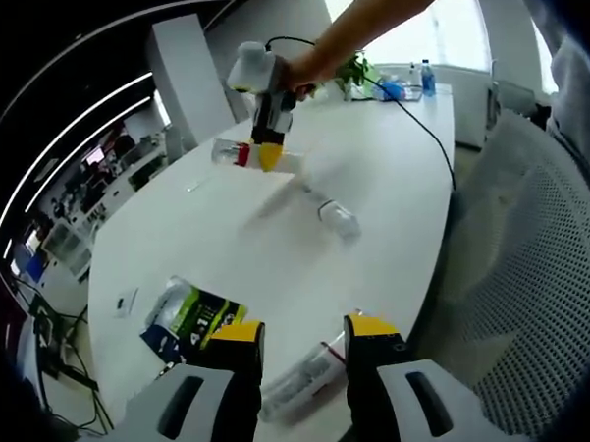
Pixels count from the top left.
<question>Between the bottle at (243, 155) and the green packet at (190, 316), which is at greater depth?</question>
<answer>the bottle</answer>
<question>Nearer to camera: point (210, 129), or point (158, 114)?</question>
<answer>point (210, 129)</answer>
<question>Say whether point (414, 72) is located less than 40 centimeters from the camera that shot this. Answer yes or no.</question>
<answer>no</answer>
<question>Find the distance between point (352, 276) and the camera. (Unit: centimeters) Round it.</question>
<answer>21 centimeters</answer>
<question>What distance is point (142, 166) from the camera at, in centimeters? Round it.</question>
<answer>192 centimeters</answer>
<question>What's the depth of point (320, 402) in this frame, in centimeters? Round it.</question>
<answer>12 centimeters</answer>
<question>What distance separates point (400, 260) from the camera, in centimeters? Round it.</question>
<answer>20 centimeters</answer>
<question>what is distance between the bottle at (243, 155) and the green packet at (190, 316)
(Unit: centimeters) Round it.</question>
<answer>23 centimeters</answer>
